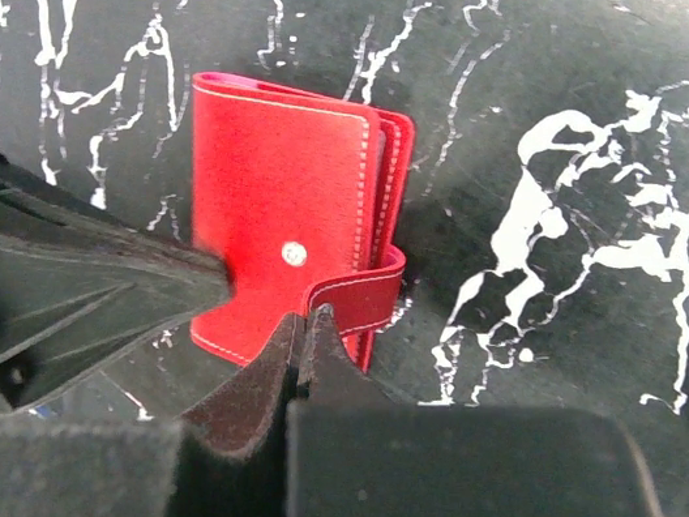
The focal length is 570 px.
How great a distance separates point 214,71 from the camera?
0.201 m

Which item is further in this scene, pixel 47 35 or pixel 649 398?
pixel 47 35

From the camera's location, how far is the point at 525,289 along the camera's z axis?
172mm

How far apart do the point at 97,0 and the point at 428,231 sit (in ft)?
0.517

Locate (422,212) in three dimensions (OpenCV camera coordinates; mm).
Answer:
(25, -15, 180)

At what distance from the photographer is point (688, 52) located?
13.6 centimetres

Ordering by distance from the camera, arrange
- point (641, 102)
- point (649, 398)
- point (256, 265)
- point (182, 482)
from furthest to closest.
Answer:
1. point (256, 265)
2. point (649, 398)
3. point (641, 102)
4. point (182, 482)

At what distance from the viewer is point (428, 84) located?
0.548 ft

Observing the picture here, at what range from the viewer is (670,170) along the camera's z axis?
14.5 cm

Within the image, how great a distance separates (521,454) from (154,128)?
0.218m

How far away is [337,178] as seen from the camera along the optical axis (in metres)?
0.170

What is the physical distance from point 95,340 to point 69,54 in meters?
0.125

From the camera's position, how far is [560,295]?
0.549 feet

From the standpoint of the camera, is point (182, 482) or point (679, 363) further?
point (679, 363)

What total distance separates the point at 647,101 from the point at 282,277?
4.69 inches

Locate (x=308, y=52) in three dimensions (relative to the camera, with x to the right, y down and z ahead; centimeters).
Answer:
(-1.2, -6.6, 18.2)

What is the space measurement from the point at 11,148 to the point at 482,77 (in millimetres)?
229

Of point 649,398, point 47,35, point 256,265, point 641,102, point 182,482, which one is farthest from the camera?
point 47,35

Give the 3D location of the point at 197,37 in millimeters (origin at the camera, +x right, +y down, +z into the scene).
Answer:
(-52, -79, 200)

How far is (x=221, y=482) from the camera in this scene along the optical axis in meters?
0.045

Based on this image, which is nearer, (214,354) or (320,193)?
(320,193)

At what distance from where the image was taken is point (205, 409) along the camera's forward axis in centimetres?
8.2

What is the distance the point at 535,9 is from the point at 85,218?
0.470 feet
